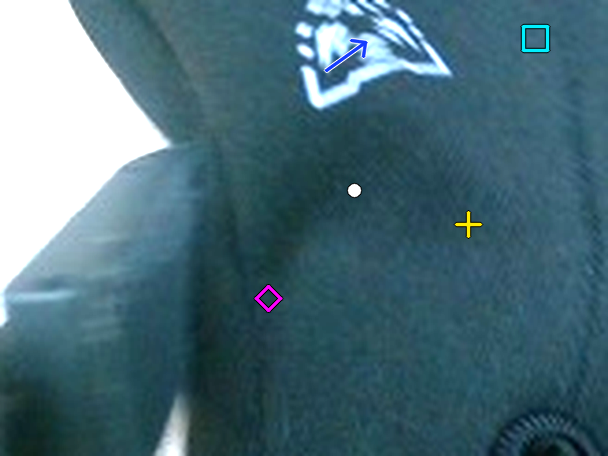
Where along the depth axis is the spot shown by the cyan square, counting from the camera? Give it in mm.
114

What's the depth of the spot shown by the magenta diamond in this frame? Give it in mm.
102

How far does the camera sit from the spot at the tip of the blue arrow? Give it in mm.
115

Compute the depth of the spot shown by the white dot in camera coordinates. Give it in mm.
105

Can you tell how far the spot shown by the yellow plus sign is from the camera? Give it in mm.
100

